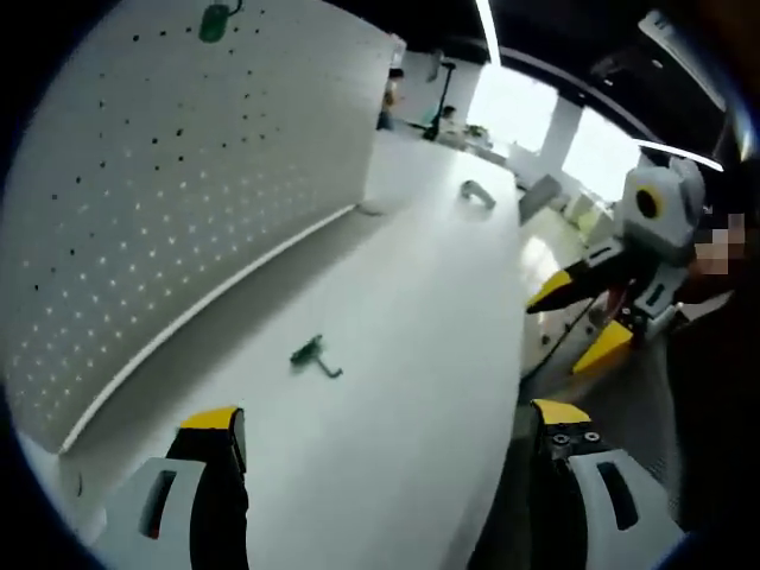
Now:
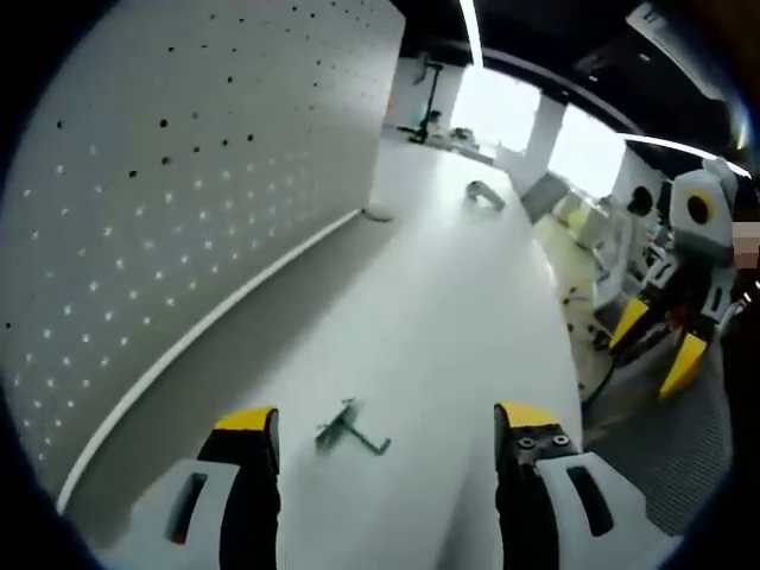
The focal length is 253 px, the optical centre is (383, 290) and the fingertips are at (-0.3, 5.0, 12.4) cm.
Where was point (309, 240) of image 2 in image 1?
[300, 234]
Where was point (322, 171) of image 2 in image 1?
[318, 170]
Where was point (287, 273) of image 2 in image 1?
[279, 263]
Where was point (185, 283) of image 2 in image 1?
[194, 268]
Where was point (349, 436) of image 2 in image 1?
[314, 363]
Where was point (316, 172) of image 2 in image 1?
[312, 172]
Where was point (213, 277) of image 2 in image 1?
[214, 264]
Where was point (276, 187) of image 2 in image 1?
[272, 185]
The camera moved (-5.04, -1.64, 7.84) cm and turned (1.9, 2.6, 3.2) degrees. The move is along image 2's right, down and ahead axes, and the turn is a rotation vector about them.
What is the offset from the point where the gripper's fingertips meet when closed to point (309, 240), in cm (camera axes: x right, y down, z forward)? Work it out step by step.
Match in image 1: (300, 234)
Lens distortion: too large to triangulate
Depth by eye: about 31.7 cm
Right of the camera: about -9.7 cm
Down from the camera: about -6.5 cm
Offset = (right, down, depth) - fingertips = (-9.7, -6.5, 31.7) - (-0.3, 5.0, 12.4) = (-9.4, -11.5, 19.3) cm
If I closed now, would that point be between the fingertips? no
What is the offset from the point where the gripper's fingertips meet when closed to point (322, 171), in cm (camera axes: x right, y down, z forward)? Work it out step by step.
Match in image 1: (318, 170)
Lens distortion: too large to triangulate
Depth by eye: about 27.4 cm
Right of the camera: about -7.3 cm
Down from the camera: about -14.3 cm
Offset = (right, down, depth) - fingertips = (-7.3, -14.3, 27.4) - (-0.3, 5.0, 12.4) = (-7.0, -19.3, 15.0) cm
If I closed now, would that point be between the fingertips? no
